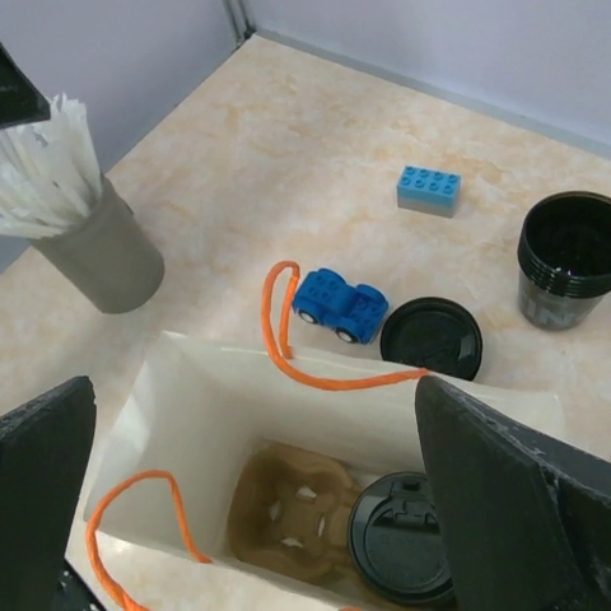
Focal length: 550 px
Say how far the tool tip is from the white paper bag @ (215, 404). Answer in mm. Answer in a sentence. The gap from the gripper tips to the white paper bag is around 254 mm.
